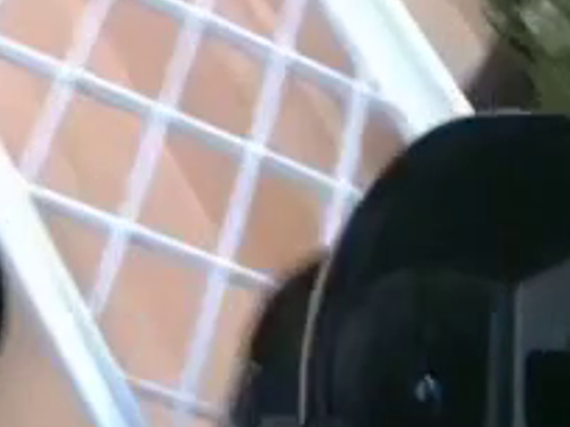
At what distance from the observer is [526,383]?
0.439 ft

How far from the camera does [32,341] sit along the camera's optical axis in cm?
33.6

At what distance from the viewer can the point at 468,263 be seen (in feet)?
0.447

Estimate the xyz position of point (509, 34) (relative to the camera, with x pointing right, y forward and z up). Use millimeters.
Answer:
(84, 357, 66)

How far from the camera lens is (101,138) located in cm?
39.3

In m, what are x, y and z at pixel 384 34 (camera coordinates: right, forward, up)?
(0.028, 0.273, 0.051)

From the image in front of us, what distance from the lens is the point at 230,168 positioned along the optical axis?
0.412 meters

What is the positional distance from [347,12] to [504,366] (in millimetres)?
165

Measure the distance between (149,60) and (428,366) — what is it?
1.045ft

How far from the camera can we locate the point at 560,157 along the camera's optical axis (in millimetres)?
144

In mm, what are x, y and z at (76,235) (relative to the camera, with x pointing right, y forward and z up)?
(-84, 362, -9)

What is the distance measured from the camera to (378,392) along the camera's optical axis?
128 mm

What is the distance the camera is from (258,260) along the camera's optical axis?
39.3cm

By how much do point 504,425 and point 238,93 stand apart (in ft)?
1.055

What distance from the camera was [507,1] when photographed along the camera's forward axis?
36.4 centimetres

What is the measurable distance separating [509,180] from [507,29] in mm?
234
